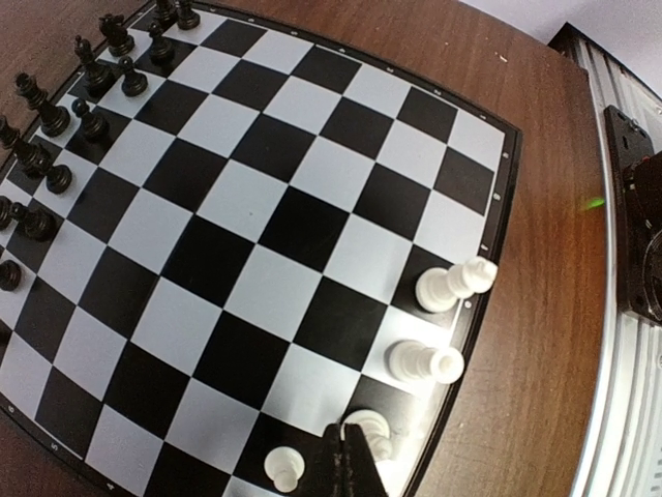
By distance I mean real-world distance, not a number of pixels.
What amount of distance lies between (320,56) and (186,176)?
0.348 feet

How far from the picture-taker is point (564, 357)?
0.174 metres

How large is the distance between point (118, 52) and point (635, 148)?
1.370 ft

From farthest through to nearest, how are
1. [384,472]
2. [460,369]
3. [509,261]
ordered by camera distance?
[509,261], [384,472], [460,369]

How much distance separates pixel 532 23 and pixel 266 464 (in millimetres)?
459

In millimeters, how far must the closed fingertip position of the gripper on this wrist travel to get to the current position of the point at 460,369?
45

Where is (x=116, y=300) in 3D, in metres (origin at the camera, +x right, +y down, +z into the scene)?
(-0.098, 0.018, 0.130)

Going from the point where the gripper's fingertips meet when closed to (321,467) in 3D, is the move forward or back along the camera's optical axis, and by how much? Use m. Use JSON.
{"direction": "back", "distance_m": 0.024}

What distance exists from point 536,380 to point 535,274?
6.2cm

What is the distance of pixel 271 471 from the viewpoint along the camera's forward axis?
11.9 cm

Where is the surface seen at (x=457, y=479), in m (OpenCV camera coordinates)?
(0.060, 0.113, 0.147)

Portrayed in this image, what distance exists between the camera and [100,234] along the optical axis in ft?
0.446

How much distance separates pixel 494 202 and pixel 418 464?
0.136 meters

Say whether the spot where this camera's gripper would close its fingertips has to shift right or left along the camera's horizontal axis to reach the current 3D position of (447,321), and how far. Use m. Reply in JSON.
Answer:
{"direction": "right", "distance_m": 0.047}

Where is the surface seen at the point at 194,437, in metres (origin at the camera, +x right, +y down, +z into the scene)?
(-0.060, 0.073, 0.122)

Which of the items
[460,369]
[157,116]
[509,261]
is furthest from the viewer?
[509,261]

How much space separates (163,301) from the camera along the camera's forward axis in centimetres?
13.4

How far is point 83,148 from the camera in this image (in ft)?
0.474

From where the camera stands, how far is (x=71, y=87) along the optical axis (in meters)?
0.153

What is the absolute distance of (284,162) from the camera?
0.159m

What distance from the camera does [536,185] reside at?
20.2 cm

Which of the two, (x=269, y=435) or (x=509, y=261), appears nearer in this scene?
(x=269, y=435)

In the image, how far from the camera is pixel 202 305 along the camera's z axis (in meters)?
0.136

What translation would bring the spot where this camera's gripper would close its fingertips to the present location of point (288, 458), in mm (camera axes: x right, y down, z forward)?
(-22, 26, 28)

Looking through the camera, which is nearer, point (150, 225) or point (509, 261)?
point (150, 225)

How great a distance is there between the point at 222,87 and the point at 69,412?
180mm

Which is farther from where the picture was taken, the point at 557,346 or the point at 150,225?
the point at 557,346
